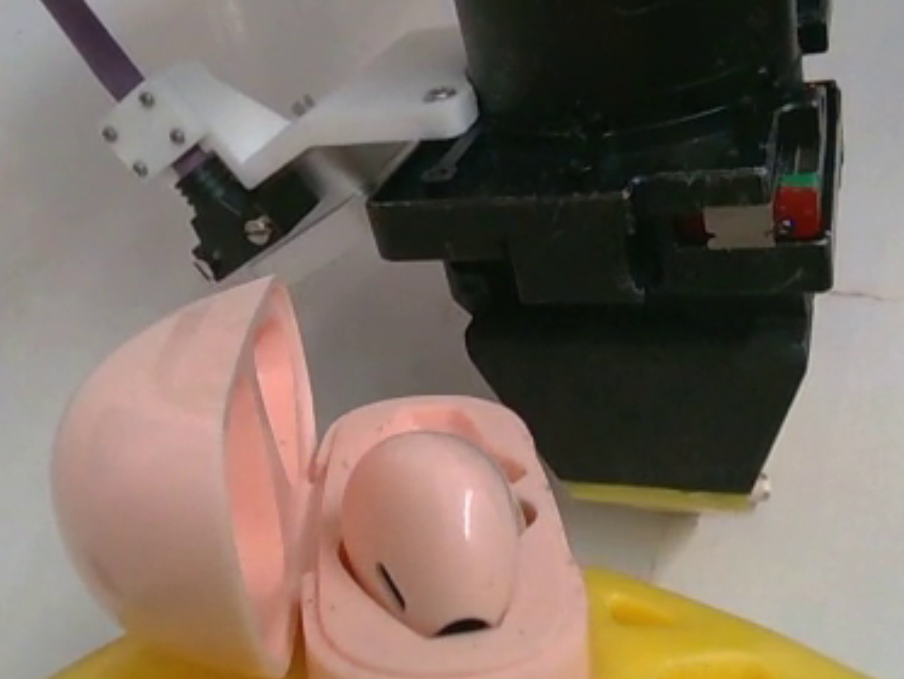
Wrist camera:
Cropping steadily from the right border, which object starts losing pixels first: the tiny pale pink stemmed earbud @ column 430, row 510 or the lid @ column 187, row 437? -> The tiny pale pink stemmed earbud
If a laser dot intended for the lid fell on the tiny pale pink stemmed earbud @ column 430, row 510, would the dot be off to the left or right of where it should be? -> Right
